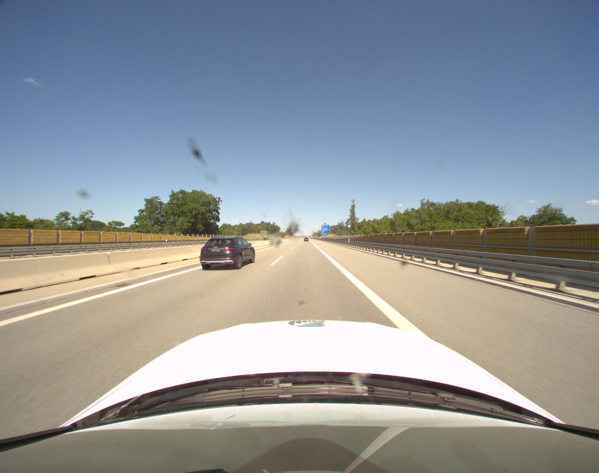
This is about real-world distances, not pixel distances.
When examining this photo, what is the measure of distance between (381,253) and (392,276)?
33.8ft

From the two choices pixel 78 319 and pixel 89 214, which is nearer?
pixel 78 319

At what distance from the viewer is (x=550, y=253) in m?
7.09

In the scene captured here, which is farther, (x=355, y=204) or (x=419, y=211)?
(x=419, y=211)

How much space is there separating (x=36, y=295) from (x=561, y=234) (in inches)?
570

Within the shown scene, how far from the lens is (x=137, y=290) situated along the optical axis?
21.6 feet

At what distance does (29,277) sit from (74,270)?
116cm

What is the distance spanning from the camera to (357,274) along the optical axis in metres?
8.78

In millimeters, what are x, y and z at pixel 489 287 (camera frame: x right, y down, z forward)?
(5326, 1491, 6437)

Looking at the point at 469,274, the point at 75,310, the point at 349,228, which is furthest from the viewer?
the point at 349,228

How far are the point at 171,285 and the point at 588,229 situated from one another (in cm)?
1228

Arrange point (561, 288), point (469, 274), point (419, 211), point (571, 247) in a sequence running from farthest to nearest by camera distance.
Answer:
point (419, 211) > point (469, 274) > point (571, 247) > point (561, 288)

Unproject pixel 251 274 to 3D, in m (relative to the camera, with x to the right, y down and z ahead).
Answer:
(-2.15, 1.59, 9.15)

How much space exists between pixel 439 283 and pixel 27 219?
5460cm

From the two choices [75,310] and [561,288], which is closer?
[75,310]

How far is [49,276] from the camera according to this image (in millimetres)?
6524

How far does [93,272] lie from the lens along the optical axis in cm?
779

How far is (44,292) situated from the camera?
5.78 meters

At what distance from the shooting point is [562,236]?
22.2 feet

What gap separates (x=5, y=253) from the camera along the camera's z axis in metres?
15.5

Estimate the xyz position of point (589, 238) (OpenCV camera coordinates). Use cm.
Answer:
(777, 8, 609)

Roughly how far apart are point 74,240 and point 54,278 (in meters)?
20.8

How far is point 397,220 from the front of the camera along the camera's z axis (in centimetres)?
7207
